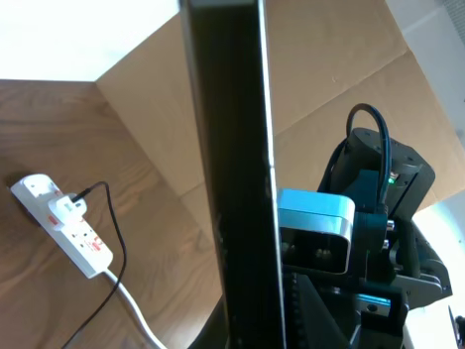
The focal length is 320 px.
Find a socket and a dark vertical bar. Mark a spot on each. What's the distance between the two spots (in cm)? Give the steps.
Socket: pixel (36, 191), depth ≈ 53.6 cm
Dark vertical bar: pixel (223, 23), depth ≈ 4.4 cm
Offset in the image plane ≈ 40.1 cm
Depth offset = 53.6 − 4.4 = 49.2 cm
Total distance = √(offset in the image plane² + depth offset²) = √(40.1² + 49.2²) = 63.5 cm
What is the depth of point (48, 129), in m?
0.67
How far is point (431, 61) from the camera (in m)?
3.11
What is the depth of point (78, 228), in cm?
57.8
